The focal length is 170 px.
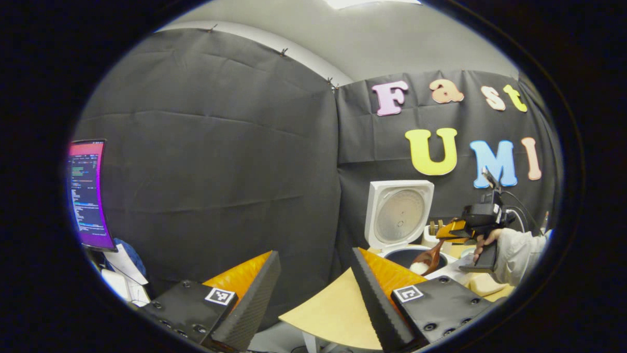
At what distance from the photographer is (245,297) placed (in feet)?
0.213

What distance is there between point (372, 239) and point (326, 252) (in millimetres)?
712

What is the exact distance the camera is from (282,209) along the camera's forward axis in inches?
33.82

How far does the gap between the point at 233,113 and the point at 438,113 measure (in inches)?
49.39

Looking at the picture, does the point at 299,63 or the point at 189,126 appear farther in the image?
the point at 299,63

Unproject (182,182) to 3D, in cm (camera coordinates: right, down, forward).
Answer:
(-51.5, 2.5, 50.1)

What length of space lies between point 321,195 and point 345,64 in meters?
2.904

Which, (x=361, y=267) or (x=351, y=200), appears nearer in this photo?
(x=361, y=267)

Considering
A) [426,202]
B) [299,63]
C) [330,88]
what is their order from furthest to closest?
[330,88]
[299,63]
[426,202]

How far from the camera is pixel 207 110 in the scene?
57.5cm

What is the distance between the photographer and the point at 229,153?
2.182 feet

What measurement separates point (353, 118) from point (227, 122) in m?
0.984

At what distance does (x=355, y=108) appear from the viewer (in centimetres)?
127.5

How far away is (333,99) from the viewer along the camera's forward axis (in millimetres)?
1358

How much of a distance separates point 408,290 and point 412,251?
578 mm

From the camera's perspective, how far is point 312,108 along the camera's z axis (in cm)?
111.9

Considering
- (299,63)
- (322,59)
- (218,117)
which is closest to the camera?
(218,117)

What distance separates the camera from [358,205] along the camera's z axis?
3.667 feet

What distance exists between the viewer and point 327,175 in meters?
1.160

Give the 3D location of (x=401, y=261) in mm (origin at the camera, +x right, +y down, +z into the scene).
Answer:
(337, 364, 484)

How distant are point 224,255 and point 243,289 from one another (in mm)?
709

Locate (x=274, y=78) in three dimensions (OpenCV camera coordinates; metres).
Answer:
(-0.245, -0.719, 0.865)
